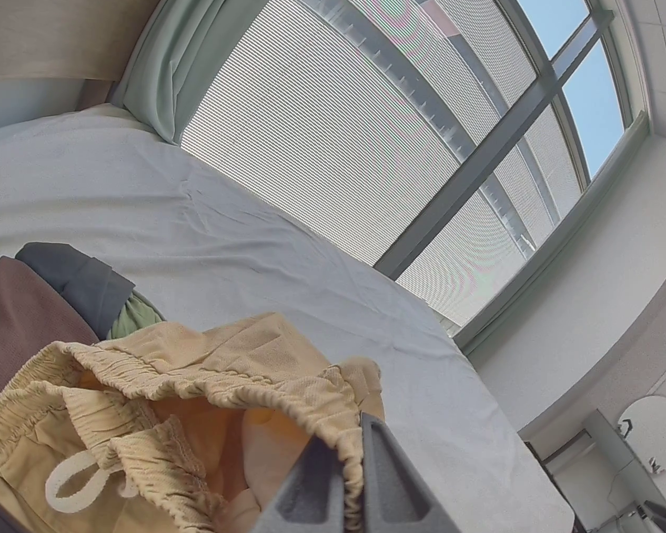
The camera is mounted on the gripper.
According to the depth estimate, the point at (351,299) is 3 feet from the camera.
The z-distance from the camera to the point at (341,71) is 3 feet.
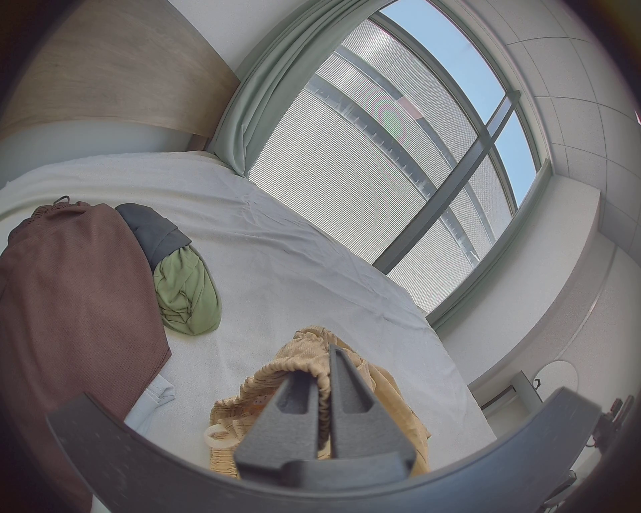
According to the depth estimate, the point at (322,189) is 4 feet from the camera.
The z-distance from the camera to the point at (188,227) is 1 foot.
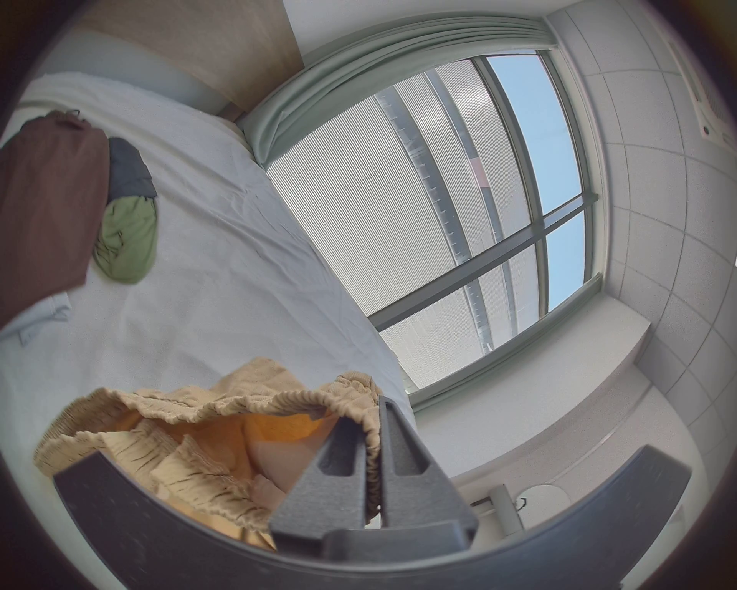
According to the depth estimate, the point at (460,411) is 5 feet from the camera.
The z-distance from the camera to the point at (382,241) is 4 feet.
